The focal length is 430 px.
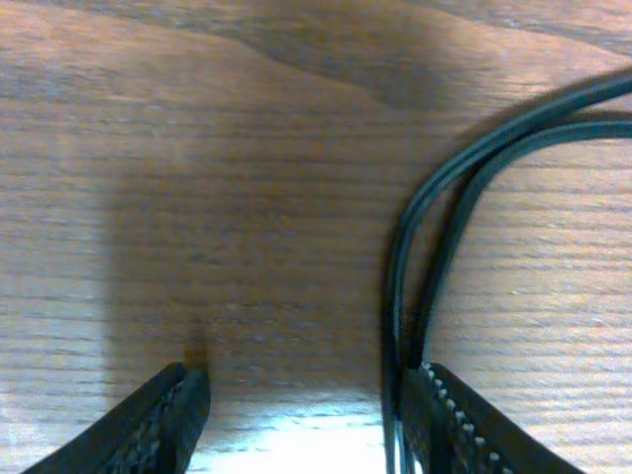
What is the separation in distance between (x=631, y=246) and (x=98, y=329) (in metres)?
0.128

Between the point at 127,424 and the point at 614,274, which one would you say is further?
the point at 614,274

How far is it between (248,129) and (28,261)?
0.183ft

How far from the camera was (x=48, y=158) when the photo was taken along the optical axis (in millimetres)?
90

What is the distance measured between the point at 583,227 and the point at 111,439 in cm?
10.9

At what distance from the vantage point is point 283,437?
10.1 cm

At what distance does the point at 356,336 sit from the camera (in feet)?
0.330

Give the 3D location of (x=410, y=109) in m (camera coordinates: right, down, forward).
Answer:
(0.021, -0.029, 0.097)

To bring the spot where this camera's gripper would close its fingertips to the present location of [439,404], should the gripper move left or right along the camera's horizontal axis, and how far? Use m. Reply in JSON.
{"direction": "right", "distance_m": 0.027}

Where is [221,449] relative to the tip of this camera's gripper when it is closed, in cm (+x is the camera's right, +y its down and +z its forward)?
(-1.9, 1.6, 0.4)

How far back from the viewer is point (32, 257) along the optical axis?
0.091 metres

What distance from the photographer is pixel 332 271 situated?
99 mm

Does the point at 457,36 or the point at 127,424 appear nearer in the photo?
the point at 127,424

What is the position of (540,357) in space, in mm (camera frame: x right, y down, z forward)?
(55, 30, 106)

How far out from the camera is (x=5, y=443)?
0.308 ft

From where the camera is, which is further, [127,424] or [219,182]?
[219,182]

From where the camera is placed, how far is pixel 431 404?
0.086 metres

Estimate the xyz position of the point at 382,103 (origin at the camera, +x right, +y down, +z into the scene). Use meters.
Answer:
(0.015, -0.030, 0.096)

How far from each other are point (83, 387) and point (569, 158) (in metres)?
0.125

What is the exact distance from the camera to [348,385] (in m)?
0.101

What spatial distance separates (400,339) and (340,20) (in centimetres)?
7.4

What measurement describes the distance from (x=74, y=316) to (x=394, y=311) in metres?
0.072

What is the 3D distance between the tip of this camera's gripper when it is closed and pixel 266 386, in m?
0.009

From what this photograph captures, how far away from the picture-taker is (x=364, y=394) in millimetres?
102
